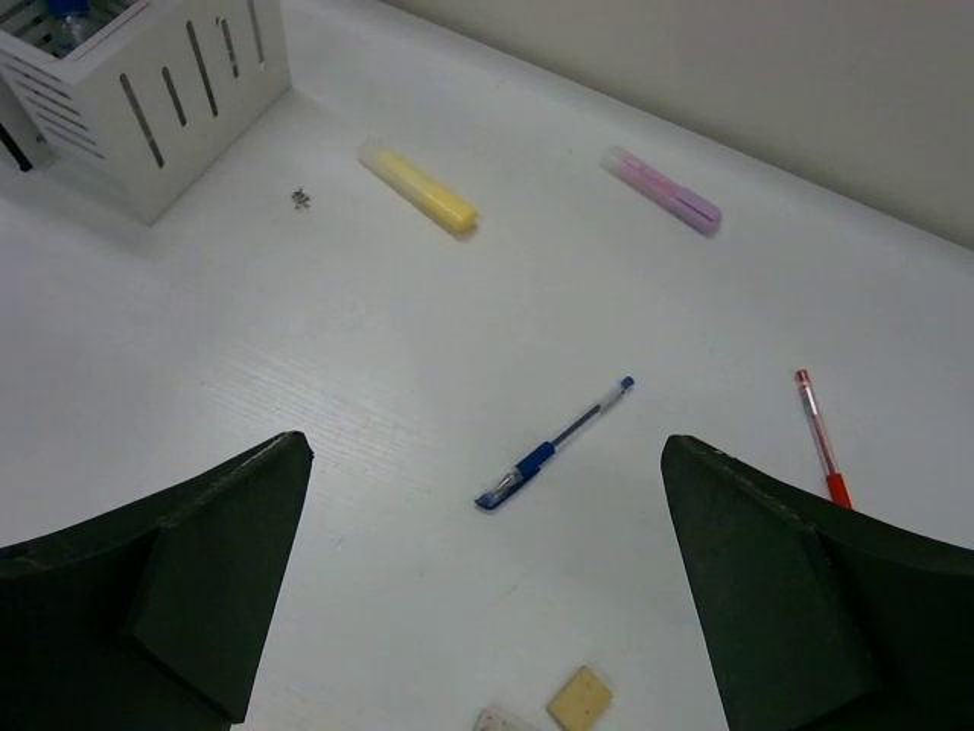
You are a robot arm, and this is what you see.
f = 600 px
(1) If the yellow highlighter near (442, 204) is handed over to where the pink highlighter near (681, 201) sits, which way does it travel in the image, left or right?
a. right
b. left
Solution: a.
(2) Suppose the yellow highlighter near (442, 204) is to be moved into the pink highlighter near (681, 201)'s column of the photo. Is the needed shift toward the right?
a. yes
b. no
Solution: a.
